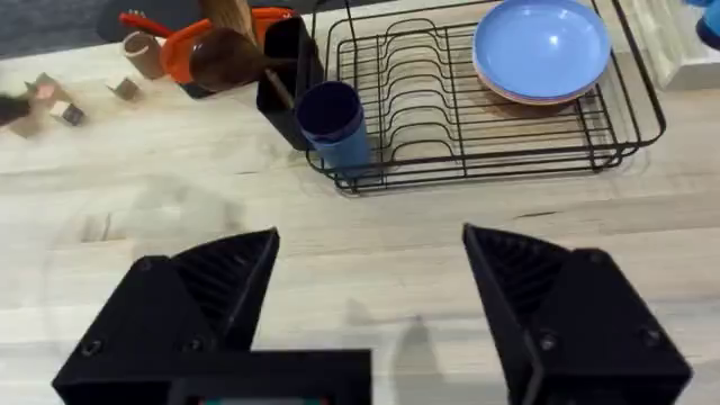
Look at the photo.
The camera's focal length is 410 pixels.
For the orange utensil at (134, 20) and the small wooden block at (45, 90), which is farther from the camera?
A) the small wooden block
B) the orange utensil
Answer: A) the small wooden block
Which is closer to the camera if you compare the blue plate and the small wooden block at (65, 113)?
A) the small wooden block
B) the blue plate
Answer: B) the blue plate
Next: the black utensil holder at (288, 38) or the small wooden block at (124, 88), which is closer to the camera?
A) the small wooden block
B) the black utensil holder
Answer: B) the black utensil holder
